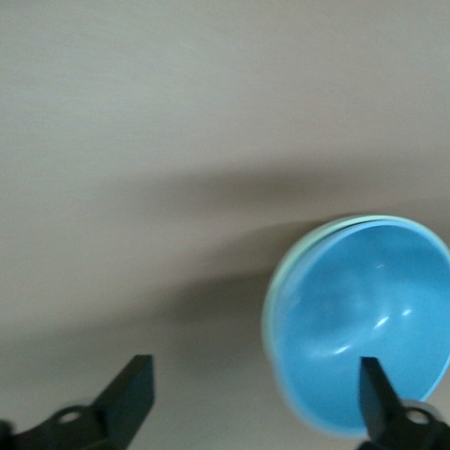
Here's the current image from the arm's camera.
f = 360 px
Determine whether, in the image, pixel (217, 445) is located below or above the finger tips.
below
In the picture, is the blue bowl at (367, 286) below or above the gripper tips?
above
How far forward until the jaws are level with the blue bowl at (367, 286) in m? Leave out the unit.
0.113
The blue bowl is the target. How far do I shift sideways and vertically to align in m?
right: 0.076, then up: 0.009
